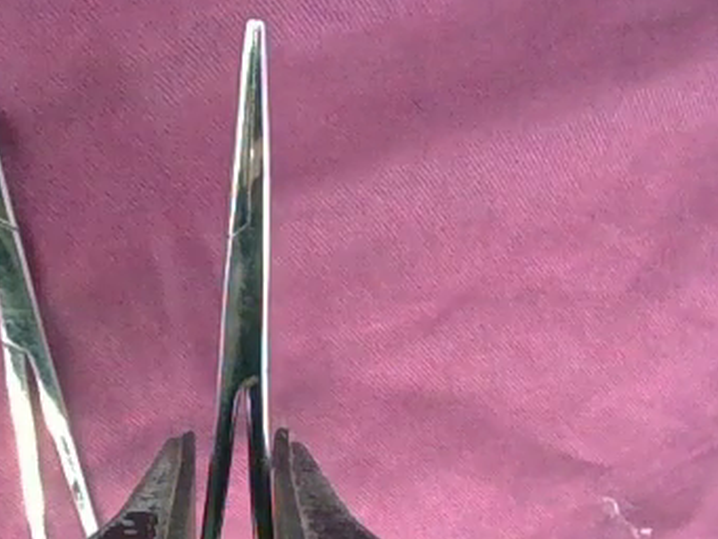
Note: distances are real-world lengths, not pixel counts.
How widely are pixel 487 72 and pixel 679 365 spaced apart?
0.078 meters

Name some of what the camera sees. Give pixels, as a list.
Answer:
- ring-handled steel instrument (251, 169)

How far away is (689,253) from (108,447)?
11.5cm

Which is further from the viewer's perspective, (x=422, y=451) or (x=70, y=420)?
(x=422, y=451)

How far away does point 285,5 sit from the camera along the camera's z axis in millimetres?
138

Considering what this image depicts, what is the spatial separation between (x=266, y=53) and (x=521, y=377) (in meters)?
0.080

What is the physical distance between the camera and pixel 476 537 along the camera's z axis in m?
0.190

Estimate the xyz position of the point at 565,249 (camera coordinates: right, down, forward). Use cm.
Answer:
(3.7, -0.3, 17.2)

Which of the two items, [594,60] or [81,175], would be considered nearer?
[81,175]

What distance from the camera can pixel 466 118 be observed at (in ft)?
0.510

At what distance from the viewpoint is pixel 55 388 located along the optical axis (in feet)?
0.474

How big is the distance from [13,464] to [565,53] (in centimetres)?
11.5

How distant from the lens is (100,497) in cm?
15.4

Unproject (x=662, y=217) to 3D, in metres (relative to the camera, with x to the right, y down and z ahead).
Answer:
(0.055, -0.009, 0.177)

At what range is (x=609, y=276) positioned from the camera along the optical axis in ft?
0.583

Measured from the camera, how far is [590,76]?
0.161 metres

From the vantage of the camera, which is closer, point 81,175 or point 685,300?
point 81,175

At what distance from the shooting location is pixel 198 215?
144 mm
